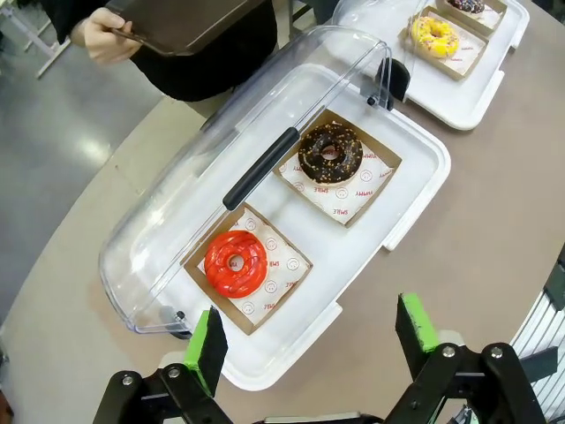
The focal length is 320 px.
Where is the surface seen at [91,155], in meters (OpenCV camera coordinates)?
(-1.171, -0.370, 1.711)

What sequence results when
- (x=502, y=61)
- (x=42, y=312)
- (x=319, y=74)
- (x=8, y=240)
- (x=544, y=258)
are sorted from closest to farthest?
(x=319, y=74) < (x=544, y=258) < (x=502, y=61) < (x=42, y=312) < (x=8, y=240)

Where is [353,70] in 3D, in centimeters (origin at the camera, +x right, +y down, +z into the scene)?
(7.5, -15.2, 30.5)

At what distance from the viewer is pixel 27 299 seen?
1.543 meters

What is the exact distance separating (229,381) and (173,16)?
51.0 cm

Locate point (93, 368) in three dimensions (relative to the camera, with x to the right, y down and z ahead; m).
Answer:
(-0.999, 0.811, 1.356)

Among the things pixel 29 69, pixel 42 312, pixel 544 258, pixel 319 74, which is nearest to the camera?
pixel 319 74

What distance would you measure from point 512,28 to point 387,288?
0.613 meters

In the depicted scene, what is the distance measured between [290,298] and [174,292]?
176 millimetres

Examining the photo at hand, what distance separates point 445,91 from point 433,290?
32.0 centimetres

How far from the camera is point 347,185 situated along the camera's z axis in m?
0.456

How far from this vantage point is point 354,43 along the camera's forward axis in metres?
0.313

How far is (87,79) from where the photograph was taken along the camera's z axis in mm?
1921

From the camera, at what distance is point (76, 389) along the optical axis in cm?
134.4

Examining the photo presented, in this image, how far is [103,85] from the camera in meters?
1.856

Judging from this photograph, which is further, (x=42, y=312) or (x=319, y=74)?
(x=42, y=312)

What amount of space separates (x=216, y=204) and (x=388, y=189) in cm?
26.0

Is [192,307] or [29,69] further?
[29,69]

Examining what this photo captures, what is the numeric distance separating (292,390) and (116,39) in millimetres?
545

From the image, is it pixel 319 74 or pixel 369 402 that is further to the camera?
pixel 369 402

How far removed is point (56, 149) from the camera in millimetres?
1805

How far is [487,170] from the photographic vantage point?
431mm

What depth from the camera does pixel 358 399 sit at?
39.1cm
